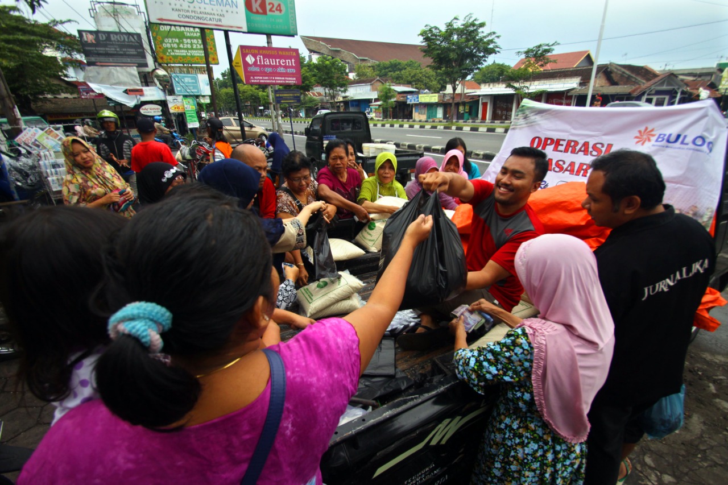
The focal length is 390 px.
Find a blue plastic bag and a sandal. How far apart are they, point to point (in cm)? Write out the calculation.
Blue plastic bag: pixel (664, 415), depth ≈ 150.7 cm
Sandal: pixel (423, 338), depth ≈ 182.2 cm
Difference in the image plane ≈ 90.2 cm
Depth difference = 182.2 - 150.7 = 31.5 cm
Total distance = √(difference in the image plane² + depth difference²) = √(90.2² + 31.5²) = 95.5 cm
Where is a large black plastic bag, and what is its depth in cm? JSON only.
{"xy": [429, 256], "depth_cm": 155.9}
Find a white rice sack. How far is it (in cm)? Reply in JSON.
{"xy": [327, 293], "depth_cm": 198.3}
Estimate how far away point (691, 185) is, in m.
1.986
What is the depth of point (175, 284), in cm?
71.5
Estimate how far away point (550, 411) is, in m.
1.273
